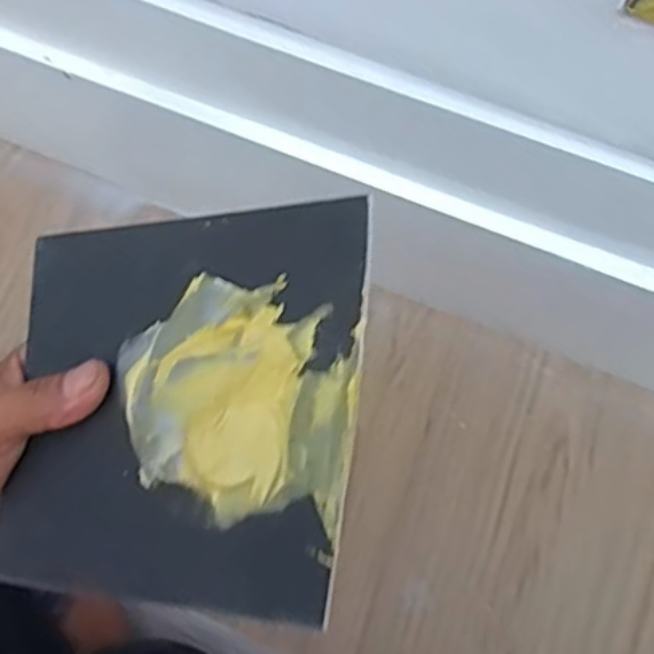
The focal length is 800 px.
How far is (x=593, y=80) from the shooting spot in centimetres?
38.5

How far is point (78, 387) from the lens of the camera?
0.334 m

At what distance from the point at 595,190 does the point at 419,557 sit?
0.443m

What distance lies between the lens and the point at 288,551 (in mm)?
282

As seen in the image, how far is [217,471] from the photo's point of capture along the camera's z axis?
30.4 cm

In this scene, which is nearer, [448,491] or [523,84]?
[523,84]

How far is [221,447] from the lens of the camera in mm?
304

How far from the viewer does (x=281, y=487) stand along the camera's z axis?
292 millimetres

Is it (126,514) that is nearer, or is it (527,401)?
(126,514)

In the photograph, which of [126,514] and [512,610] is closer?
[126,514]

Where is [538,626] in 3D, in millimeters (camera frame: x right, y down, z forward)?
(163, 231, 634)

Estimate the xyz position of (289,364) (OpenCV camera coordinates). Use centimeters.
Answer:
(-1.4, 1.4, 30.1)

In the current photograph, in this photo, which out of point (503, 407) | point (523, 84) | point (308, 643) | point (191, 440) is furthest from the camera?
point (503, 407)

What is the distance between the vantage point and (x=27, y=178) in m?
0.730

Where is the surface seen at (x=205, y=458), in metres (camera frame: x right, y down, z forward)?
(-0.046, 0.049, 0.306)

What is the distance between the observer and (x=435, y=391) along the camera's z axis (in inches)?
27.16

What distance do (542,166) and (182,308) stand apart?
631 millimetres

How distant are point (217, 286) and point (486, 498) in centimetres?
40.9

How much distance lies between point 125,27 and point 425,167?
19.36 inches

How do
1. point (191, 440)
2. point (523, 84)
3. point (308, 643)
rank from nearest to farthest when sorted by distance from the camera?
point (191, 440) < point (523, 84) < point (308, 643)

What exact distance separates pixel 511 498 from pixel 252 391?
0.416 meters

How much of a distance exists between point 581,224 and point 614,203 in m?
0.043

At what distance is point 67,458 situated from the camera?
13.56 inches
